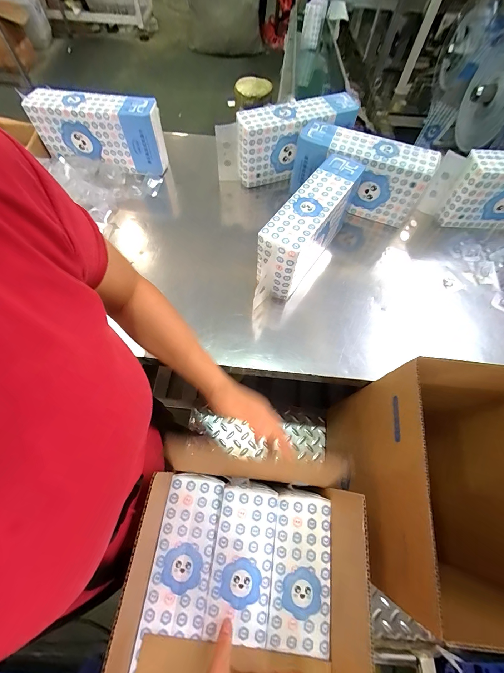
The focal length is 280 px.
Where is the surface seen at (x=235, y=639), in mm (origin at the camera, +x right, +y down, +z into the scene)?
(-23, 416, 388)

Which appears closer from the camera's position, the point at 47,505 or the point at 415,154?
the point at 47,505

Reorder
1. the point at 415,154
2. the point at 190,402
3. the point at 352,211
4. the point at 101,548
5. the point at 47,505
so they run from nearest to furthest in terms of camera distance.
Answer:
1. the point at 47,505
2. the point at 101,548
3. the point at 415,154
4. the point at 352,211
5. the point at 190,402

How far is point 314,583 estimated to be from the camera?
0.41 metres

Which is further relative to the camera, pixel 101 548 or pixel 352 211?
pixel 352 211

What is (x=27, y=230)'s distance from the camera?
0.20 m

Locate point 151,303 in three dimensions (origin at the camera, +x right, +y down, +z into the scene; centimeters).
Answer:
(-14.6, -4.8, 40.9)

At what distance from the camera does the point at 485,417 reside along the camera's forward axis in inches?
24.13

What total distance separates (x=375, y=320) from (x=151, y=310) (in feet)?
1.61

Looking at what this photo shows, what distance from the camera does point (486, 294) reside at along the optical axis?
0.69 metres

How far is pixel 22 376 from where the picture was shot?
188 mm

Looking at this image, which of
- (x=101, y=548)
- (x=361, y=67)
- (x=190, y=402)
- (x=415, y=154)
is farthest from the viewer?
(x=361, y=67)

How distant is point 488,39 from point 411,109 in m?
0.46

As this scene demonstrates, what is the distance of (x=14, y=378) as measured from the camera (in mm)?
183

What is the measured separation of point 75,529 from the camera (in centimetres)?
20.3

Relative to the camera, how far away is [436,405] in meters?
0.72

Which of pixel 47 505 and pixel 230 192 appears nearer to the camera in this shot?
pixel 47 505

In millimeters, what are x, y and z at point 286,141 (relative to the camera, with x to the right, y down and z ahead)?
(89, -498, 721)

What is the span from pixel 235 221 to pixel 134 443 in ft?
2.65

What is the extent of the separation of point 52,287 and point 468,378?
1.991 feet

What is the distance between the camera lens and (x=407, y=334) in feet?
2.10

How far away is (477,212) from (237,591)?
0.98 m

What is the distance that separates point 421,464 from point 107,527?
37.5 centimetres
